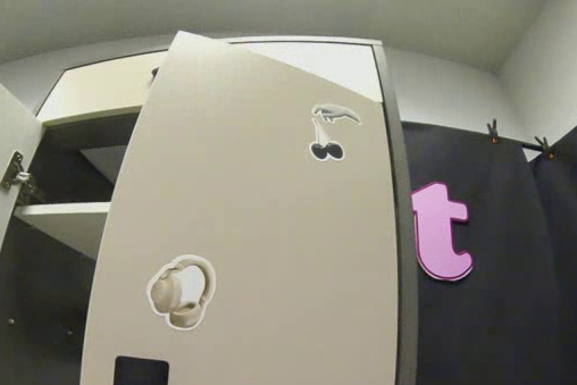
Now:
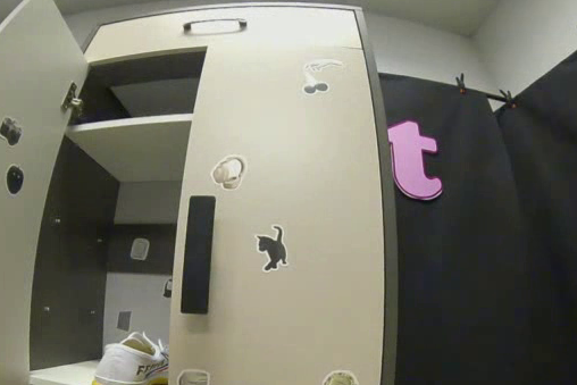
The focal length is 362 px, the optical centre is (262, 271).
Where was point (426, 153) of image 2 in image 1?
[455, 223]
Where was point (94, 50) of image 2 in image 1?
[53, 104]
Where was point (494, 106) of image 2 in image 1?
[529, 156]
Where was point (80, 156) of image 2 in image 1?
[37, 239]
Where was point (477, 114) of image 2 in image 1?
[512, 168]
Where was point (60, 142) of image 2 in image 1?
[5, 229]
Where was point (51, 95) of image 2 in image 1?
out of view
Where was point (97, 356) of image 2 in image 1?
out of view
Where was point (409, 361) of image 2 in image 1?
out of view
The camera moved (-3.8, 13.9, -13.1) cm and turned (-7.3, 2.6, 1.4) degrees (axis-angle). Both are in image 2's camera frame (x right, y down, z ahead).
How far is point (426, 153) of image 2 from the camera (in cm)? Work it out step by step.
In image 1: (455, 223)
Lens distortion: too large to triangulate
Depth ≈ 97.1 cm
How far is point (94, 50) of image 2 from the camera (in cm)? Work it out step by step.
In image 1: (53, 104)
Lens distortion: too large to triangulate
Depth ≈ 53.2 cm
